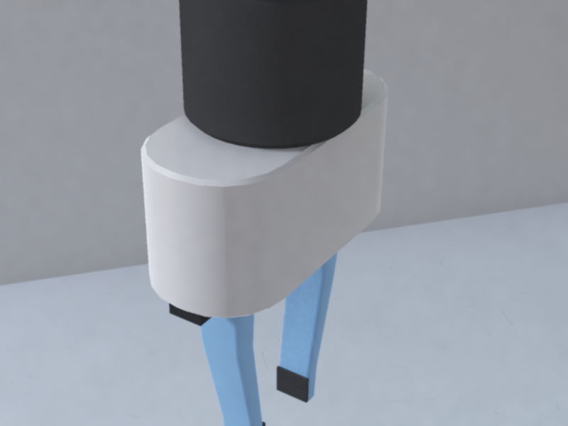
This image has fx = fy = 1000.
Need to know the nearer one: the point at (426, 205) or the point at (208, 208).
The point at (208, 208)
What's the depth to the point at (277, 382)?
49.8 centimetres
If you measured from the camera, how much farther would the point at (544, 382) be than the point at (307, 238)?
41.9 centimetres
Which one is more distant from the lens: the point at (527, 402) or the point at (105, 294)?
The point at (105, 294)
